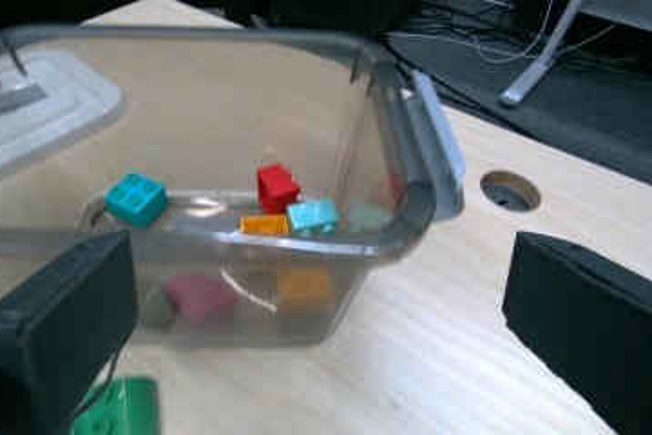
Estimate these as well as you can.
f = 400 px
### Is the width of the teal brick seen at (134, 198) small enough for fingers that open to 8 centimeters? True or false?
True.

### Which way, left or right, should the teal brick seen at (134, 198) be dragged across the image to reach the light blue brick seen at (312, 216)?
Right.

### Could you check if the teal brick seen at (134, 198) is to the left or right of the red brick seen at (278, 187) in this image?
Left.

### right or left: where does the orange brick seen at (265, 223) have to go to get to the teal brick seen at (134, 198)?
Left.

